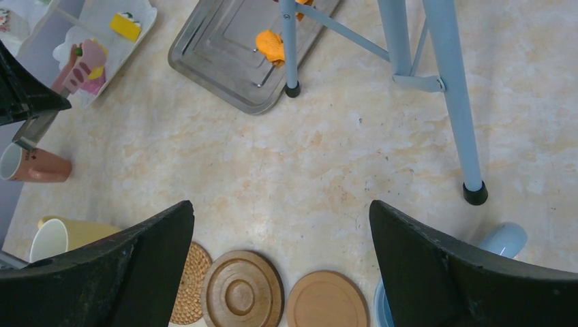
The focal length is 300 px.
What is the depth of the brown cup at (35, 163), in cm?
55.3
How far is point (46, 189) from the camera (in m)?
0.61
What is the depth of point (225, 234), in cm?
39.4
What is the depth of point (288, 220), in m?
0.36
